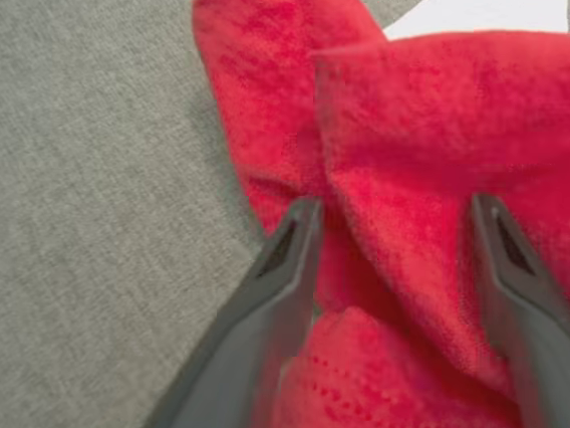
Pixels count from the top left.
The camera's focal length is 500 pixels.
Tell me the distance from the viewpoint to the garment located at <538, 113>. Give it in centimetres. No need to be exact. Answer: around 9 centimeters
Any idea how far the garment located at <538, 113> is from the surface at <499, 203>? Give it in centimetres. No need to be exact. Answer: around 2 centimeters
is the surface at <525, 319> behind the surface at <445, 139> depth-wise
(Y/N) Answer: N
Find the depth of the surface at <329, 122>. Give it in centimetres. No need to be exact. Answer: around 10 centimeters
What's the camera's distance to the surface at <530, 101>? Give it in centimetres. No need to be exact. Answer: around 9 centimeters
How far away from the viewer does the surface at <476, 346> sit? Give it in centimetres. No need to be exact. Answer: around 9 centimeters
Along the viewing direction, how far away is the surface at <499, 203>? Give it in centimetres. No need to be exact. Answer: around 10 centimeters
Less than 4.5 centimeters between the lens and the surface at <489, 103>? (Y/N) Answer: N
